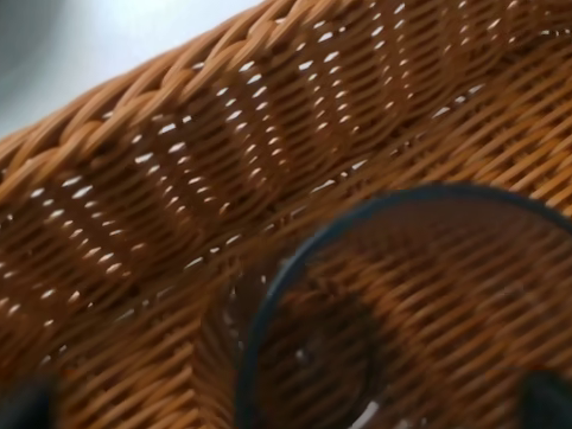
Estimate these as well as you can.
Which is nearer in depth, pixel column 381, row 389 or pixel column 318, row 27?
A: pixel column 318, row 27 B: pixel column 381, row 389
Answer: A
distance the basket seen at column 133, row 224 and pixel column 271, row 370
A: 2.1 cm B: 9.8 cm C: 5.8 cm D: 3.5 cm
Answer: C
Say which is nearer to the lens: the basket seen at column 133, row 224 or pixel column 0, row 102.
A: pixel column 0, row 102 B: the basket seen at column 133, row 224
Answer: B
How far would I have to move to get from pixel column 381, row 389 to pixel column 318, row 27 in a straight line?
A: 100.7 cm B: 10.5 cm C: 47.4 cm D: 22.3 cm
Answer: B
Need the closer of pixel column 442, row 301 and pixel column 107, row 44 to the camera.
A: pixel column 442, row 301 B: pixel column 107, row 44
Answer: A
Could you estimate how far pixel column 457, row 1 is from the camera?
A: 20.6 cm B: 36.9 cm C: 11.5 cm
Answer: A
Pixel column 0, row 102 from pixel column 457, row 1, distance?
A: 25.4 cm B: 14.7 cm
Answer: B
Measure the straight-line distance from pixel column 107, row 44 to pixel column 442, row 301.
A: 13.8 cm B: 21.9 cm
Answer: A
